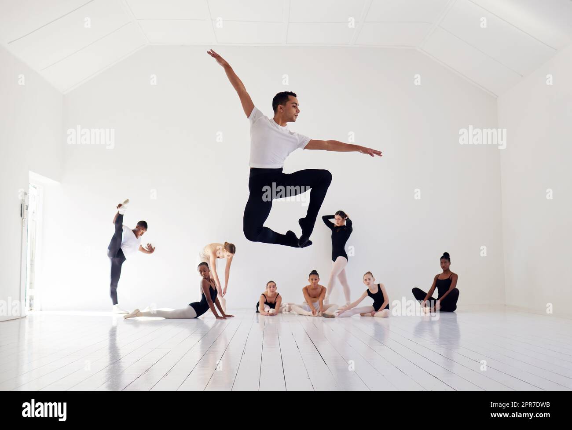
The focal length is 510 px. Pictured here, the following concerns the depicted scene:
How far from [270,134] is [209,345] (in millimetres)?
1819

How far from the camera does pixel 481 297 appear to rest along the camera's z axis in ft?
26.4

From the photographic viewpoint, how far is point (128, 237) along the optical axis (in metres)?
7.18

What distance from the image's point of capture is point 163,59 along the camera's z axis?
820 cm

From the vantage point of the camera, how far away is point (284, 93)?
3291 millimetres

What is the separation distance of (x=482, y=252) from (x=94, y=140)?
252 inches

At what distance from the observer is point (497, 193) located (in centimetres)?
827

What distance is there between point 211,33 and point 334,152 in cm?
265

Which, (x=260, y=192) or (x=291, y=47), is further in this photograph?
(x=291, y=47)

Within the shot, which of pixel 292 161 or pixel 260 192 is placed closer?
pixel 260 192

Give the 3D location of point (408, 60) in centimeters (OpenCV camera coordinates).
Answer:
(201, -255, 838)

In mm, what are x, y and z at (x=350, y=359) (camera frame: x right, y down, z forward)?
(426, 965, 3393)

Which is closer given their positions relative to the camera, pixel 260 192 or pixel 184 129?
pixel 260 192

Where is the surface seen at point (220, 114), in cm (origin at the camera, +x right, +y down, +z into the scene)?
(-104, -161, 812)

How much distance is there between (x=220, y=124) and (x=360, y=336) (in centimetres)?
460

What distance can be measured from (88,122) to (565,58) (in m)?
6.92

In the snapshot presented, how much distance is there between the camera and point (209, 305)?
19.9ft

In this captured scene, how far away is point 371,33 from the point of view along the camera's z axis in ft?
25.8

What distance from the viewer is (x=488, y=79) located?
8094 mm

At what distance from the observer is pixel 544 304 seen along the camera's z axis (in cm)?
701

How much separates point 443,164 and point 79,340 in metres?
6.07
